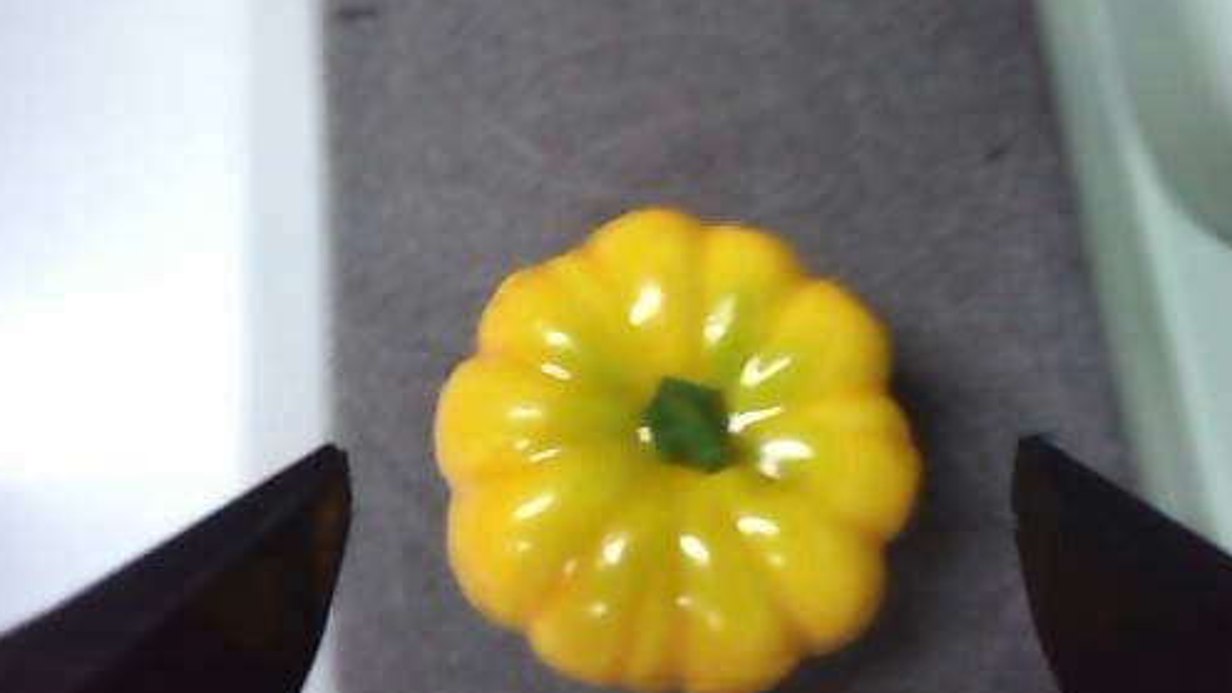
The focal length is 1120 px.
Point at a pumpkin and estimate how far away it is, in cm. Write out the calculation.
Pixel: (679, 450)
Endpoints: (594, 682), (755, 231)
Apparent size = √((755 - 594)² + (682 - 231)²) = 479 px
Real size ≈ 6.9 cm
Distance from the camera = focal length · real size / apparent size = 1120 · 6.9 / 479 = 16.1 cm
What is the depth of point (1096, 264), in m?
0.200
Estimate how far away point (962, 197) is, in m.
0.237
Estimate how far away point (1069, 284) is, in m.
0.232
